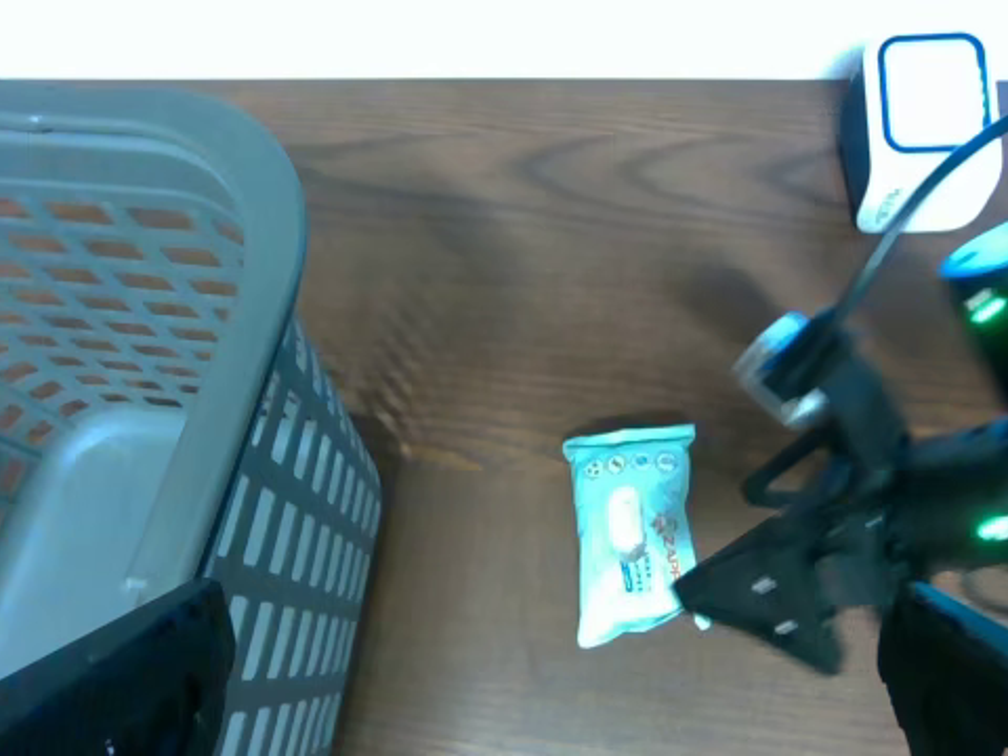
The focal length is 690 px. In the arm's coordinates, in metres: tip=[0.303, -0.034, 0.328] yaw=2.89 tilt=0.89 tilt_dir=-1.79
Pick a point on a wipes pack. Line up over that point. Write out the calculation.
Wipes pack: at (626, 463)
Going straight down, the gripper lands at: (567, 676)
Error right in the picture: about 0.037 m
Error up in the picture: about 0.121 m
Picture right, in the arm's axes = (cos(yaw), sin(yaw)) = (cos(2.89), sin(2.89)) = (-0.969, 0.249)
Picture up, in the arm's axes = (-sin(yaw), cos(yaw)) = (-0.249, -0.969)
Move = error right * picture right + error up * picture up = 0.037 * (-0.969, 0.249) + 0.121 * (-0.249, -0.969) = (-0.066, -0.108) m
Goal = tip + move = (0.303, -0.034) + (-0.066, -0.108) = (0.237, -0.142) m
Length of the move = sqrt((-0.066)^2 + (-0.108)^2) = 0.127 m
Already lined up (within 0.02 m)? 0.127 >= 0.02, so no
